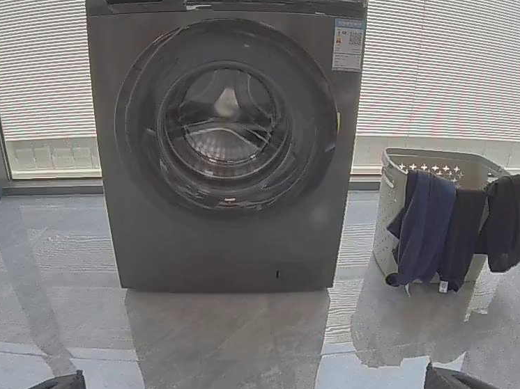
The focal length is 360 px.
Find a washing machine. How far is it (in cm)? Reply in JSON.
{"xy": [226, 61], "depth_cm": 71.6}
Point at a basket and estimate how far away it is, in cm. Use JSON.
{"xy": [472, 172], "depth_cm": 107.4}
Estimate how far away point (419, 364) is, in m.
0.741
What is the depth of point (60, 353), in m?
0.750
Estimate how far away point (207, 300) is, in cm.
95.3
